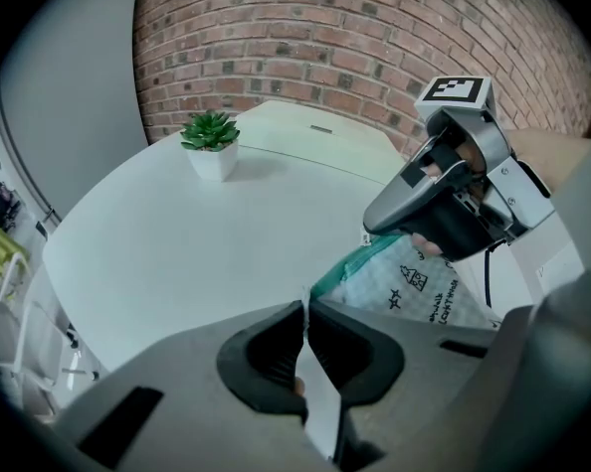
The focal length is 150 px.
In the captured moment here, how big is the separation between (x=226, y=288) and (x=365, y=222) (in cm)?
14.0

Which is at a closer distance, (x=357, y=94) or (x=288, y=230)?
(x=288, y=230)

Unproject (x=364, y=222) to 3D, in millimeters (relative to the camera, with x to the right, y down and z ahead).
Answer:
(69, -14, 141)

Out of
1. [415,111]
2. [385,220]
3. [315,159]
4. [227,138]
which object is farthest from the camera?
[415,111]

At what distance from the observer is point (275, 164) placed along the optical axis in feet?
0.759

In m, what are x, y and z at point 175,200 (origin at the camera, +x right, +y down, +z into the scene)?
(-0.149, -0.043, 0.156)

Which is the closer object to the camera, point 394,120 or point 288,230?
point 288,230

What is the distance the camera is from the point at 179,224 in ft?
0.457

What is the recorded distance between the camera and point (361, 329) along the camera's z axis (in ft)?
0.220

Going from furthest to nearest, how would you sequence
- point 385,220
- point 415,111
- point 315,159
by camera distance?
point 415,111 → point 315,159 → point 385,220

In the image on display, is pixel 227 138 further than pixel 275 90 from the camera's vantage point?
No

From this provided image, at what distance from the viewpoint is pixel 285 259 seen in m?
0.137

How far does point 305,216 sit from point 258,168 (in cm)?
11.7

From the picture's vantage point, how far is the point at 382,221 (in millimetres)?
124

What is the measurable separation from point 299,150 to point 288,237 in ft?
0.598

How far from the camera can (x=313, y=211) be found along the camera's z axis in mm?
180

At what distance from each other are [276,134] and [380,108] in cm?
34.6

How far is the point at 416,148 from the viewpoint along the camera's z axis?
1.188 ft

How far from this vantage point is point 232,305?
0.107 m

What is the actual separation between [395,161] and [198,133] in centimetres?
29.6

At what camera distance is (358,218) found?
186 mm

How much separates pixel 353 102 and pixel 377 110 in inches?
2.92

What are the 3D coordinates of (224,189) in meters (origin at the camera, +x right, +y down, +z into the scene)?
(-0.092, -0.060, 0.180)
